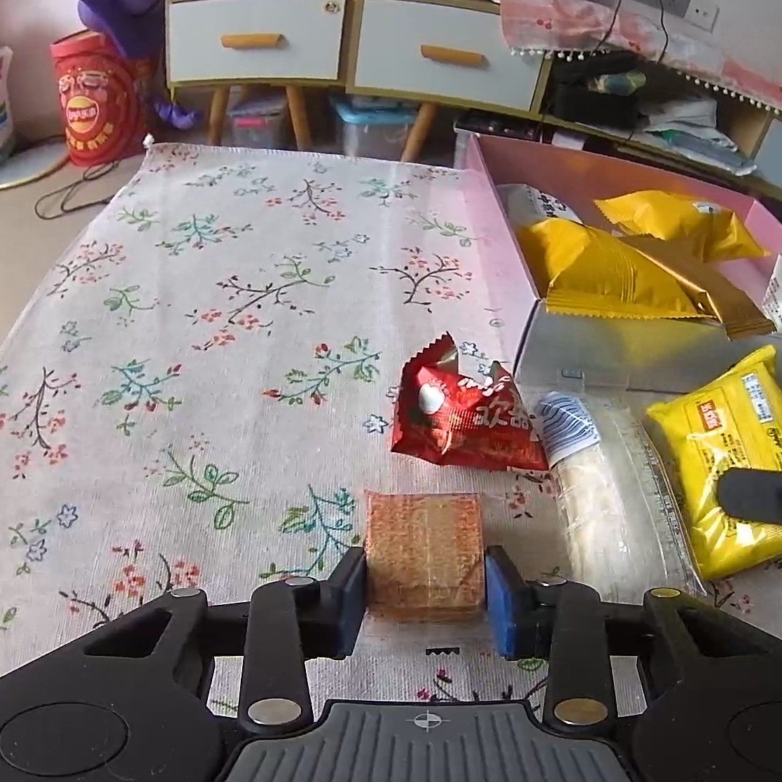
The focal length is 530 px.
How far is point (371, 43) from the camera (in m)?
0.798
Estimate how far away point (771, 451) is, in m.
0.169
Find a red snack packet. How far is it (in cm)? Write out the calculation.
Position in the image: (449, 419)
Endpoints: (398, 394), (525, 408)
Span in pixels = sqrt((525 - 398)**2 + (408 - 394)**2) = 128 px
True span ~ 4.5 cm
Distance = focal length * true span / span in pixels = 530 * 4.5 / 128 = 18.6 cm
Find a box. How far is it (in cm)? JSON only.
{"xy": [652, 355], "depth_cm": 22.0}
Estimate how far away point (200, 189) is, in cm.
30.7
